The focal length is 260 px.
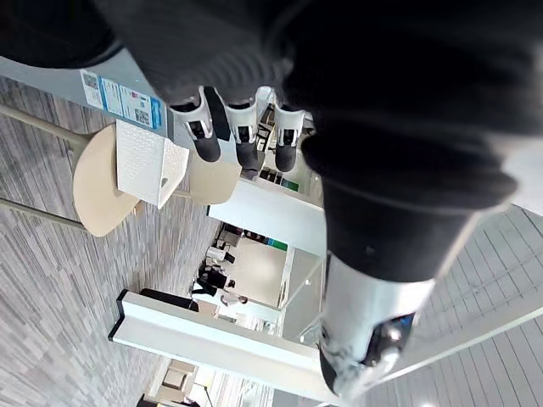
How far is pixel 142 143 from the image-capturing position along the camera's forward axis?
2.441 ft

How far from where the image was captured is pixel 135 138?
738 mm

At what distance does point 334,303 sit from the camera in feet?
0.359

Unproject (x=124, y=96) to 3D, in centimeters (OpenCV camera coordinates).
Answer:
(-25.0, -18.7, 42.0)

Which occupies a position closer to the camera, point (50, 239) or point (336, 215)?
point (336, 215)

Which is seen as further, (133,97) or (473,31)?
(133,97)

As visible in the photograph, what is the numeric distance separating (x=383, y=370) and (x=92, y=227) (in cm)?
91.7

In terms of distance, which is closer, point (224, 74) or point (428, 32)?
point (428, 32)

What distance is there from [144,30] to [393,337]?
0.135 meters

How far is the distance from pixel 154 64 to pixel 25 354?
1920 millimetres

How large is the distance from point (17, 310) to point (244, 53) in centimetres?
165.6

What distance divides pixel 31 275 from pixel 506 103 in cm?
162.6

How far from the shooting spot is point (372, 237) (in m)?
0.061

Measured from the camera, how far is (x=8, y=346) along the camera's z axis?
1.153m

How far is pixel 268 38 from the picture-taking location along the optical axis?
0.162ft

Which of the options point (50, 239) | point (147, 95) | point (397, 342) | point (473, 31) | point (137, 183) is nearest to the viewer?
point (473, 31)

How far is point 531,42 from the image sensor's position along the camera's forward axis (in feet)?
0.113

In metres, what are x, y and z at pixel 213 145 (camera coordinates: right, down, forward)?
(-0.044, -0.045, 0.176)

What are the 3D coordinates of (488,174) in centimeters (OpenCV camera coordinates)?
(4.0, -0.7, 4.9)

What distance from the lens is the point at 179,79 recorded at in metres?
0.069

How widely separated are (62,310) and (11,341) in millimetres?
323

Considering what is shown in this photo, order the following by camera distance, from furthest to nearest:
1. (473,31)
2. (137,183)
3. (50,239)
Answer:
(50,239) > (137,183) > (473,31)

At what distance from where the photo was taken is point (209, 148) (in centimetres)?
17.5
